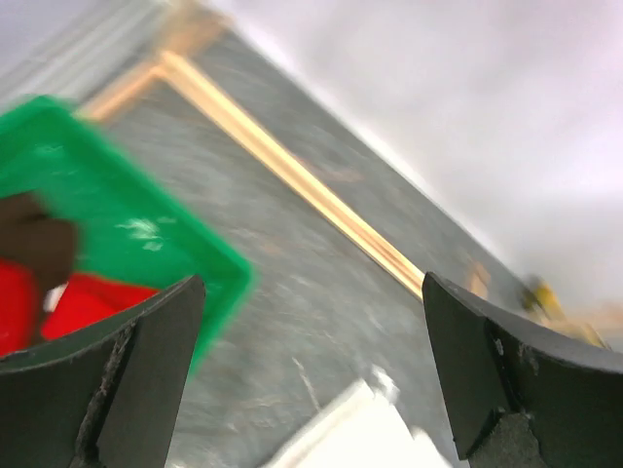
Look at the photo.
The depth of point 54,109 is 32 cm.
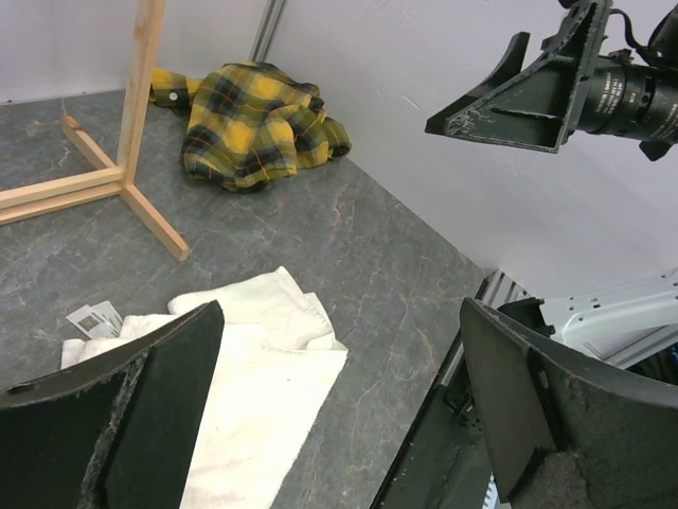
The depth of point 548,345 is 10 cm.
